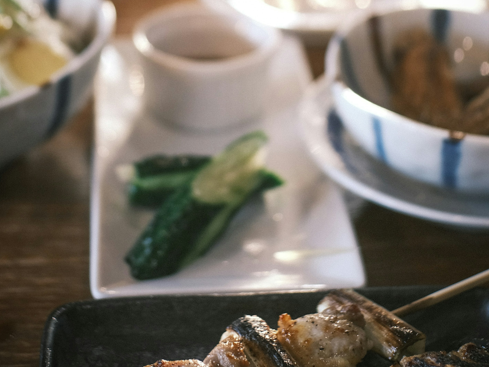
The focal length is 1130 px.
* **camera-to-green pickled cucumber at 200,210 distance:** 43.3 cm
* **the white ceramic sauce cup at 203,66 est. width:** 6.3 cm
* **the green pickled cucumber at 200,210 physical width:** 2.4 cm
